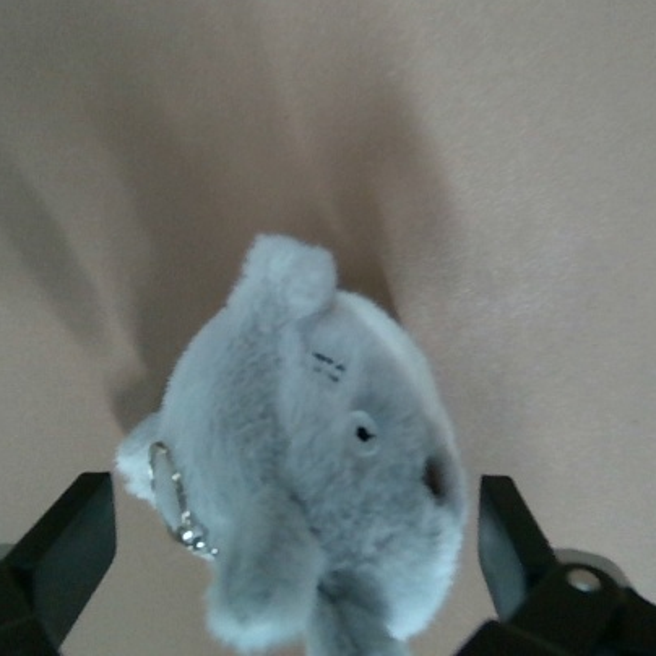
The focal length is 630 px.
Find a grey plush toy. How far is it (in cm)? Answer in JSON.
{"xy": [297, 453], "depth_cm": 12.9}
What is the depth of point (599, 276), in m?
0.19
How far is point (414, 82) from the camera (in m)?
0.16
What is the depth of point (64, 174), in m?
0.17
